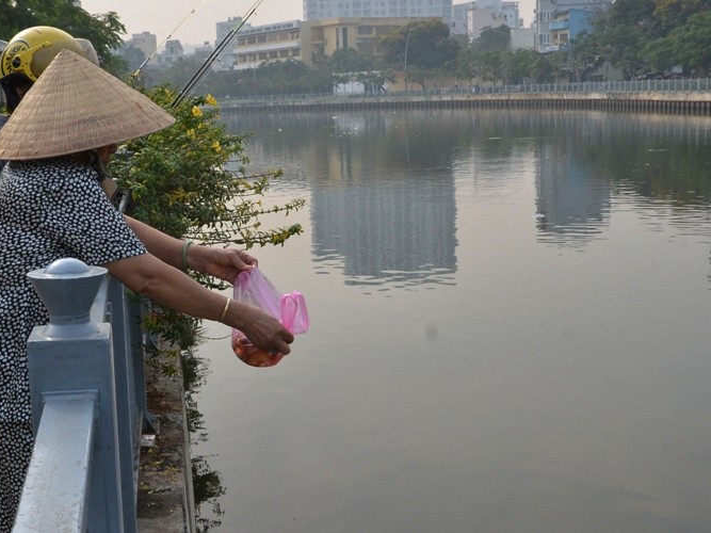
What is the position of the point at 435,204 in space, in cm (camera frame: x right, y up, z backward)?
(130, 101, -1892)

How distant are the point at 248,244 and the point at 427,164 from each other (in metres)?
22.3

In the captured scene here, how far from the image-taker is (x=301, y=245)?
14.3 meters

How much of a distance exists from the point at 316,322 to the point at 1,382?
7.87 meters

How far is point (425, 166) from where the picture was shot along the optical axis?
89.0 feet

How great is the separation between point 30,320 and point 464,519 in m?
4.26

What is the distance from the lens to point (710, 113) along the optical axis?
165 ft

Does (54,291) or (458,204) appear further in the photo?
(458,204)

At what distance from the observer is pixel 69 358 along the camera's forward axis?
5.66 feet

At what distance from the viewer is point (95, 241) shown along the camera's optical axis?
2247mm

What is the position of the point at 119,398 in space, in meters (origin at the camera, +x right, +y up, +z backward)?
(-0.58, -0.33, -2.87)

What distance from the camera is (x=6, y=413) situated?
2269 millimetres

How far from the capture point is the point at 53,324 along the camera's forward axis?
1.72m

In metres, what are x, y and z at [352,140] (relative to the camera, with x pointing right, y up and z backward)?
(-0.12, 4.71, -43.44)

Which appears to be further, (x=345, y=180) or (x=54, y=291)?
(x=345, y=180)

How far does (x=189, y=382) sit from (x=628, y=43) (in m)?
67.9

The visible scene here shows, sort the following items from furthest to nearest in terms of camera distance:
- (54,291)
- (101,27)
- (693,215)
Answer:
1. (101,27)
2. (693,215)
3. (54,291)

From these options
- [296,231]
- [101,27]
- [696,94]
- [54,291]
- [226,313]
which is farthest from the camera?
[696,94]

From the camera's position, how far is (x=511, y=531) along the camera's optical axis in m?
6.02

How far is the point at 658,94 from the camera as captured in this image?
185ft

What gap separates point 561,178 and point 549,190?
2445mm

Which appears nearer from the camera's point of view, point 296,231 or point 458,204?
point 296,231

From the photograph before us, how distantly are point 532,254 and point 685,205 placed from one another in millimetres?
5144
